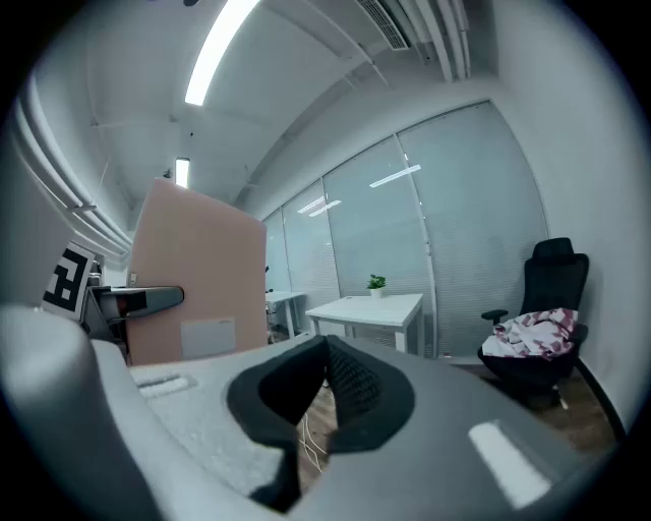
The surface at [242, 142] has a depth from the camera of 2.13 m.
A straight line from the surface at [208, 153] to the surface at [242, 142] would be 0.72 m long.
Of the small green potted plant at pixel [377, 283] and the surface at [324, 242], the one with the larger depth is the surface at [324, 242].
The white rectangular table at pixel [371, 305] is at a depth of 1.12 m.
